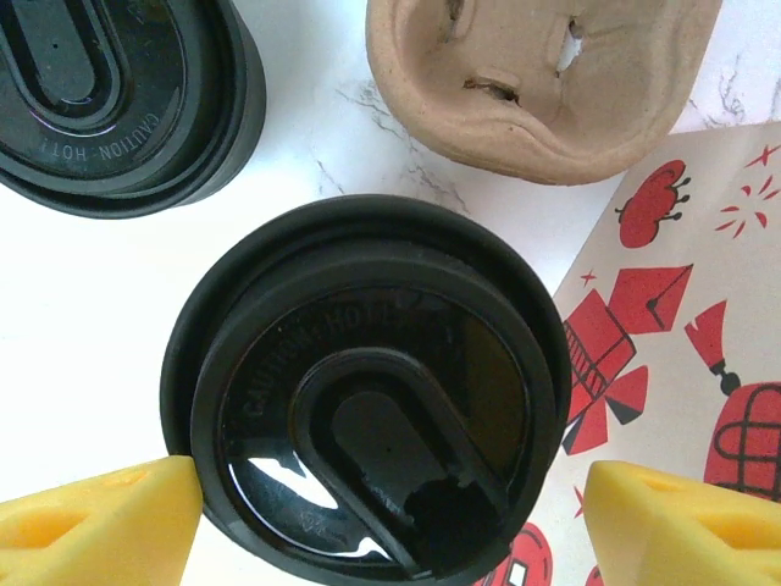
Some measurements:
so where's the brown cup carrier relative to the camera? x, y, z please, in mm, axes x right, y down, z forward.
[31, -84, 180]

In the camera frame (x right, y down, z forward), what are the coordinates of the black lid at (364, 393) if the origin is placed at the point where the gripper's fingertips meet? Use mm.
[-5, -19, -7]

